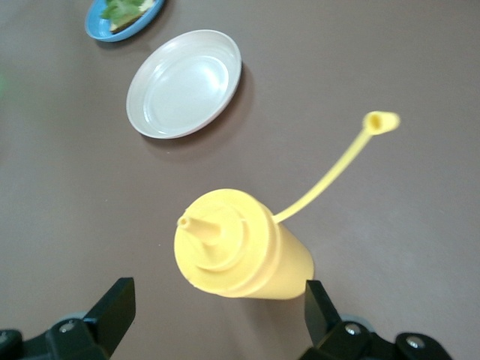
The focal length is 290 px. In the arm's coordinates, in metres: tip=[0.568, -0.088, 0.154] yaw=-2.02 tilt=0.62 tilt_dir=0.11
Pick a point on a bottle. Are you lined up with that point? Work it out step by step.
Bottle: at (240, 244)
Where the gripper would land if lowered vertically: (222, 286)
Offset right in the picture ≈ 0.017 m
Offset up in the picture ≈ 0.019 m
Picture right, in the arm's axes = (cos(yaw), sin(yaw)) = (cos(-2.02), sin(-2.02)) = (-0.434, -0.901)
Picture up, in the arm's axes = (-sin(yaw), cos(yaw)) = (0.901, -0.434)
Move = offset right * picture right + offset up * picture up = 0.017 * (-0.434, -0.901) + 0.019 * (0.901, -0.434) = (0.010, -0.024) m
New position = tip + move = (0.568, -0.088) + (0.010, -0.024) = (0.578, -0.112) m
Distance to move = sqrt(0.010^2 + (-0.024)^2) = 0.026 m
Lined up (within 0.02 m)? 0.026 >= 0.02, so no
